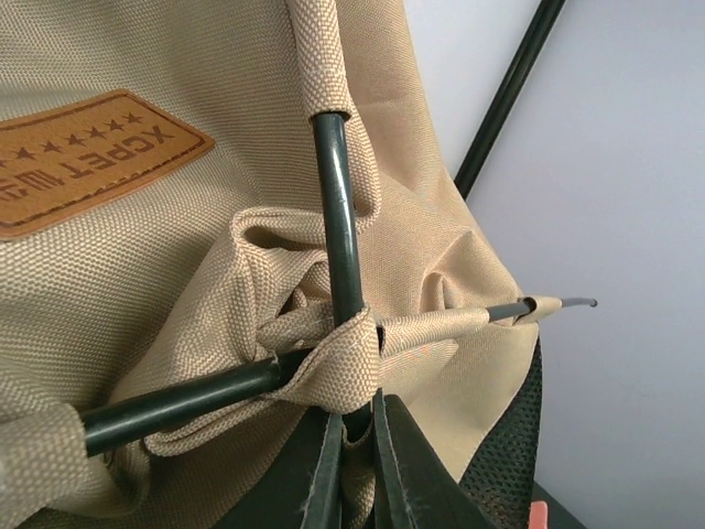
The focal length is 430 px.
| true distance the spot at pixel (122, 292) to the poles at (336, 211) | 5.1 centimeters |
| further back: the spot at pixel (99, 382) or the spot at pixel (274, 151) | the spot at pixel (274, 151) |
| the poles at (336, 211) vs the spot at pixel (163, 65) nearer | the poles at (336, 211) |
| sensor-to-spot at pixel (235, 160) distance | 12.2 centimeters |
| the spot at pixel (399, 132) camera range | 18.4 centimeters |
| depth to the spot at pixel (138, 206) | 10.0 centimeters |
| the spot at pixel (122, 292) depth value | 9.4 centimeters |
